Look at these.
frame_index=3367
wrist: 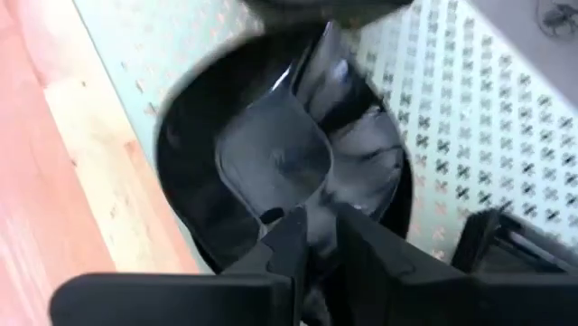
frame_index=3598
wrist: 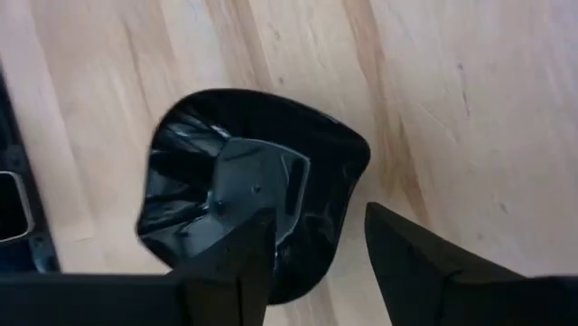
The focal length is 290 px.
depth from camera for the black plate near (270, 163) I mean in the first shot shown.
It's roughly 127mm from the lens.
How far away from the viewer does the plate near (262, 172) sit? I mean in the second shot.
Its depth is about 107mm.
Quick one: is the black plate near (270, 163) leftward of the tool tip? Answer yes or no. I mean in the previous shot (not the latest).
yes
